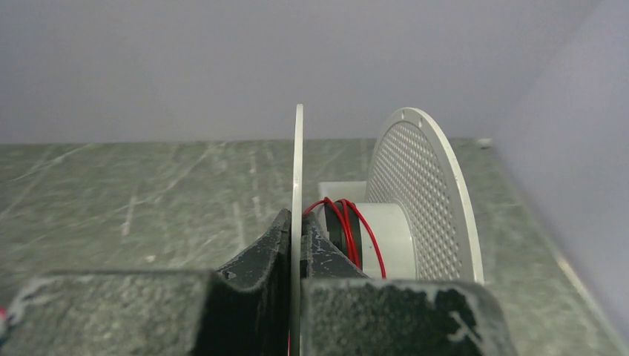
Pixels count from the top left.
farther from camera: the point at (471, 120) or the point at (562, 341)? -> The point at (471, 120)
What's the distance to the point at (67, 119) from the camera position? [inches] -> 23.9 inches
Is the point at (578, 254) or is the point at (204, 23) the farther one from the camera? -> The point at (578, 254)
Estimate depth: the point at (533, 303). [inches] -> 22.8 inches
